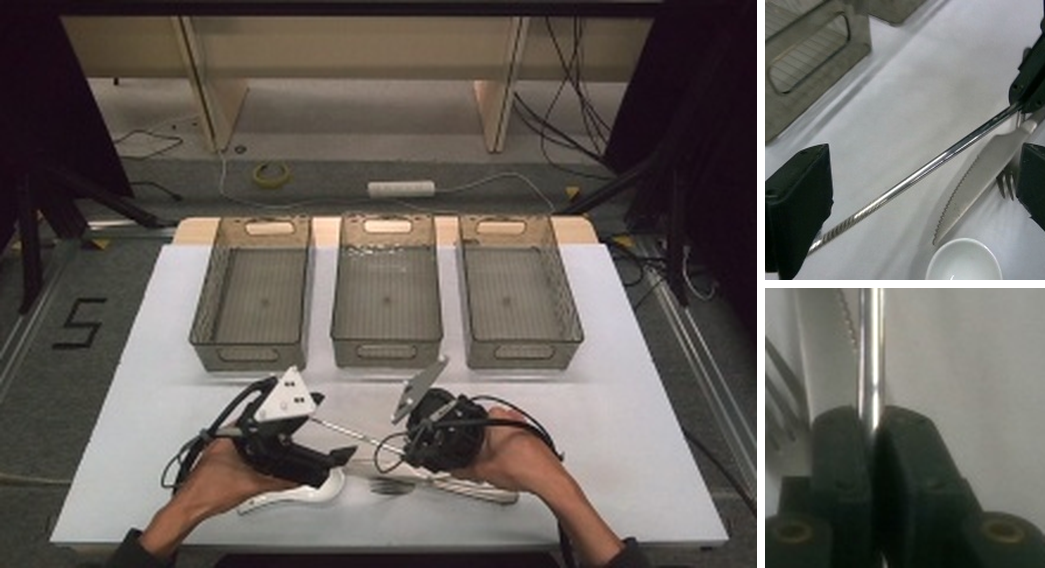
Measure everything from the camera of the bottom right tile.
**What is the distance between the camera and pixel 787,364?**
16.4 centimeters

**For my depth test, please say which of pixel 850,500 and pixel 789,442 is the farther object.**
pixel 789,442

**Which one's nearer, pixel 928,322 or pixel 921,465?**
pixel 921,465

